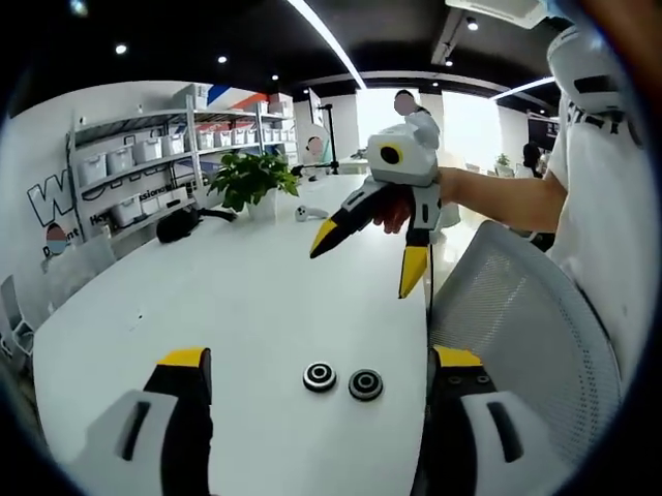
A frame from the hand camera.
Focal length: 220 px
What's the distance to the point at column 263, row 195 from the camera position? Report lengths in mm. 814 mm
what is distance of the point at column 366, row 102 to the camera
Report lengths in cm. 465.9 cm
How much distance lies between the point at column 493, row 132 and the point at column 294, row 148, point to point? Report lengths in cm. 511.1 cm
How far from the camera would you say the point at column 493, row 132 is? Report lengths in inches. 146.5 in
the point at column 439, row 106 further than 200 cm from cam yes
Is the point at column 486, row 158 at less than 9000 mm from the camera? yes
